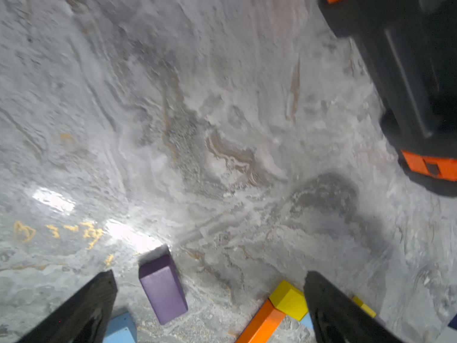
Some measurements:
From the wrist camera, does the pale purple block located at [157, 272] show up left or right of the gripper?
Left.
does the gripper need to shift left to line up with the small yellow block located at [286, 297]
No.
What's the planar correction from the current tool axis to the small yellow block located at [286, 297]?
Right: 9.6cm, then down: 15.6cm.
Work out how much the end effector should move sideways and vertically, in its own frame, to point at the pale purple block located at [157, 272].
Left: 4.7cm, then down: 6.8cm.
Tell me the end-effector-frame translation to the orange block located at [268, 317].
Right: 7.4cm, then down: 17.7cm, then forward: 8.3cm.
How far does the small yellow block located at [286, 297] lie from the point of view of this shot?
About 24.9cm.
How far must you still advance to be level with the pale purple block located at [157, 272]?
About 5.9cm.
